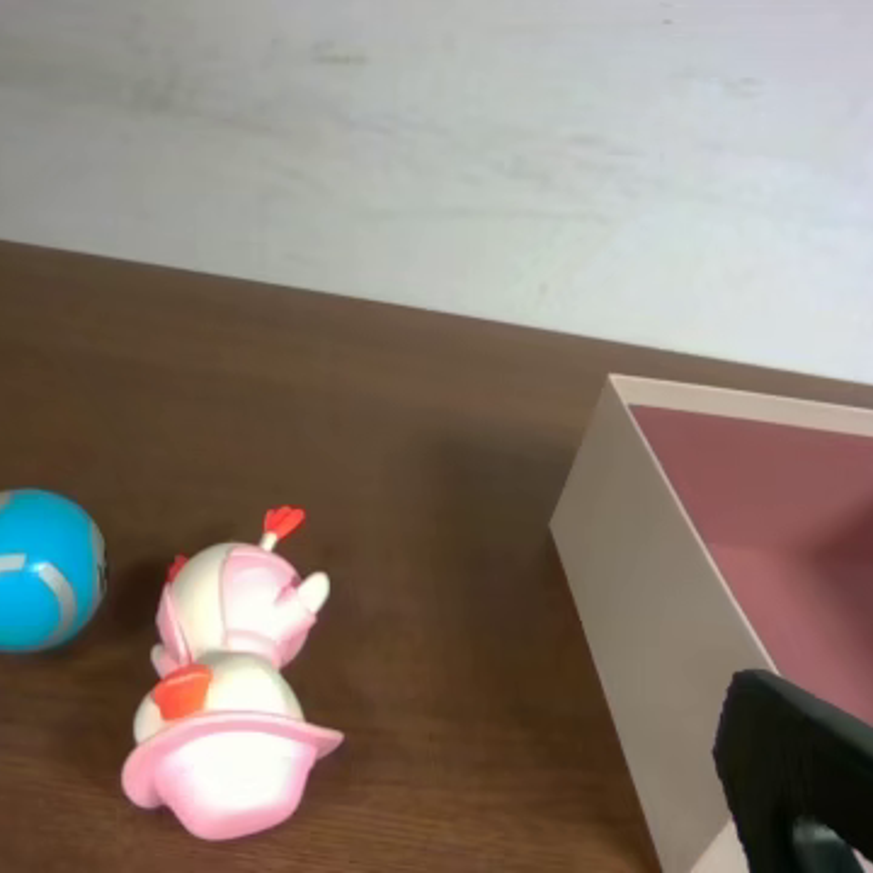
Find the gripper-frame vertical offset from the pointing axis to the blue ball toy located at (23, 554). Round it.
Down by 0.08 m
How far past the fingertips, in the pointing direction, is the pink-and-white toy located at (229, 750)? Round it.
0.09 m
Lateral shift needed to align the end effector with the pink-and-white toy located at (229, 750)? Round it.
Left by 0.04 m
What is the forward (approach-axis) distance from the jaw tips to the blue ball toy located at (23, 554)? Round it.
0.15 m
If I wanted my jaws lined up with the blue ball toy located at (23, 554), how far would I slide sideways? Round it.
Left by 0.11 m
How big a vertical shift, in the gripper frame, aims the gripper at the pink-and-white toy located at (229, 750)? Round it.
Down by 0.11 m
